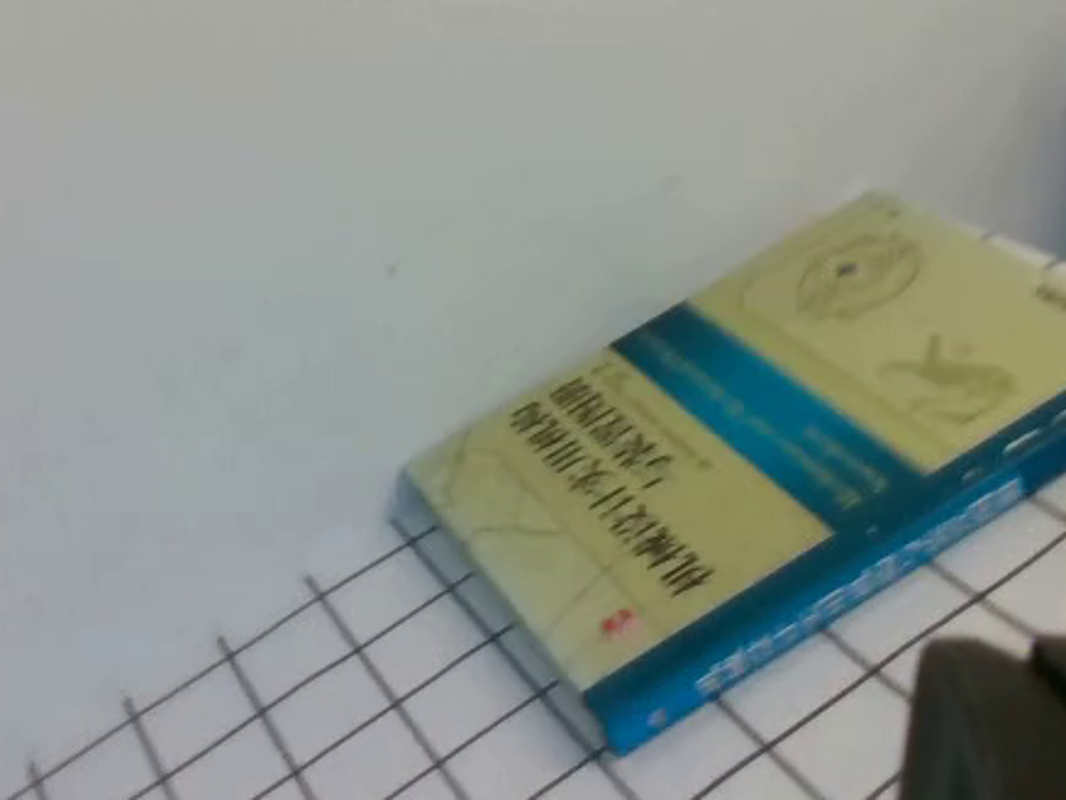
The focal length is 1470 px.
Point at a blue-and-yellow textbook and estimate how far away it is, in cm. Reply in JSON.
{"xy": [786, 440], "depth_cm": 60.2}
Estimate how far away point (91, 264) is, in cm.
54.9
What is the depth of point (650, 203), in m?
0.669
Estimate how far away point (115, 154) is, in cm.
53.4
